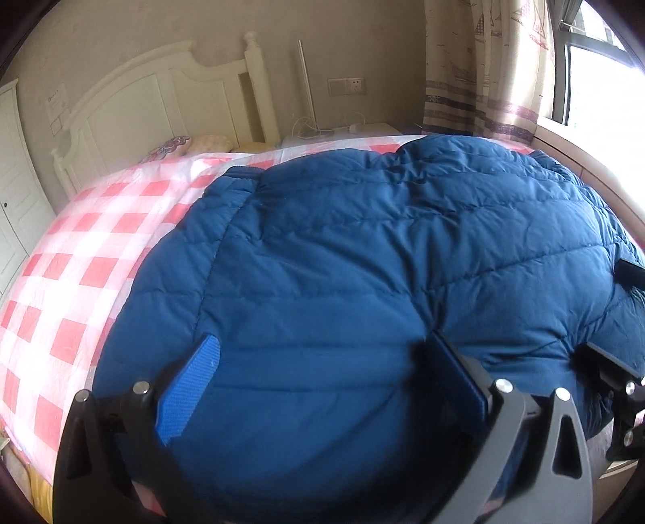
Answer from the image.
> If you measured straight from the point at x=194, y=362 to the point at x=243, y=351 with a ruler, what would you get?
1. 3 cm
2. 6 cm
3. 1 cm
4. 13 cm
1
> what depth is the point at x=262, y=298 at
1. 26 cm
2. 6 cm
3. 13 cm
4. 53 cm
3
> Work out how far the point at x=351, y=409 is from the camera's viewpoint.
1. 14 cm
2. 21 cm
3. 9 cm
3
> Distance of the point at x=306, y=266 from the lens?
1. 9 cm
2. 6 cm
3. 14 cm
3
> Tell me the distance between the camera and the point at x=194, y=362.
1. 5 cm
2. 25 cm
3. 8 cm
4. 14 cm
3
